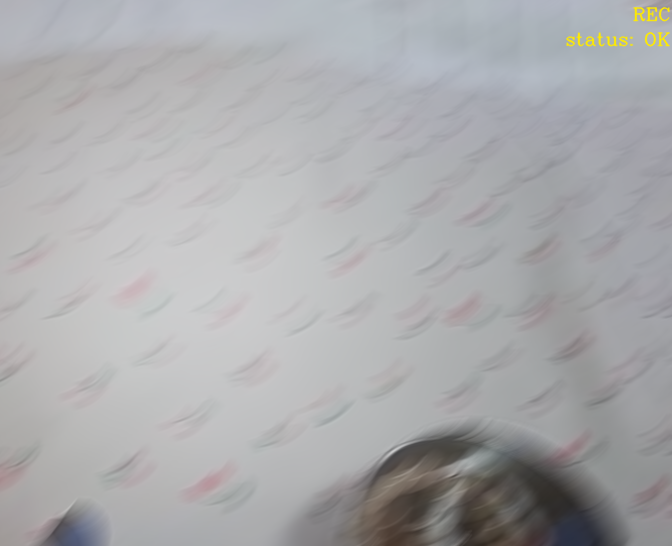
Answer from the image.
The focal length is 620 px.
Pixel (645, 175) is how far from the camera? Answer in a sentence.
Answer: The depth of pixel (645, 175) is 41.6 cm.
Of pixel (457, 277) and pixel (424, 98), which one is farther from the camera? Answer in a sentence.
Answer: Looking at pixel (424, 98) and pixel (457, 277), the one further back is pixel (424, 98).
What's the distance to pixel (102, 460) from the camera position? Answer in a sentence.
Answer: Along the camera's viewing axis, pixel (102, 460) is 20.0 cm out.
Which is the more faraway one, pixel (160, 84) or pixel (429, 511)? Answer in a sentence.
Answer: Of pixel (160, 84) and pixel (429, 511), the more distant from the viewpoint is pixel (160, 84).
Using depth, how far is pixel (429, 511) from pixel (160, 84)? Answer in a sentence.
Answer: Between pixel (429, 511) and pixel (160, 84), the distance is 32.4 cm.
